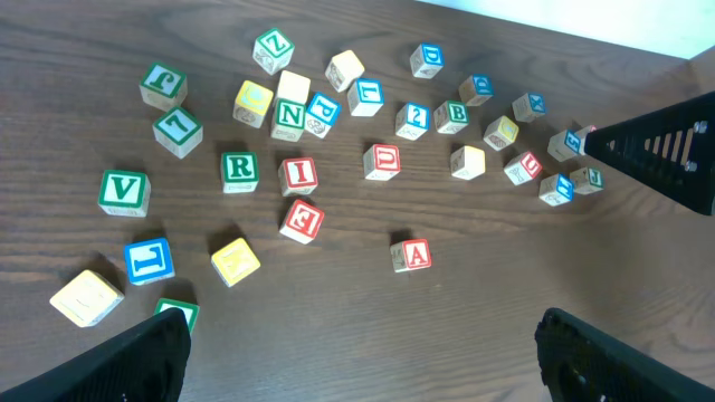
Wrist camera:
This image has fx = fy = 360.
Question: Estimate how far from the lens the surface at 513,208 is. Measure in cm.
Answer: 48.9 centimeters

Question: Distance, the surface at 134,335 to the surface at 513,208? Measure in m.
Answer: 0.486 meters

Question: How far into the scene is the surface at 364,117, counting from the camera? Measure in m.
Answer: 0.436 meters

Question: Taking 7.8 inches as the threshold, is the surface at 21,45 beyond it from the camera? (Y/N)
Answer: Y

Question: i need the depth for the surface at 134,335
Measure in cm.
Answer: 7.6 centimeters

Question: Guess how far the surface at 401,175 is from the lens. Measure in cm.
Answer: 43.3 centimeters

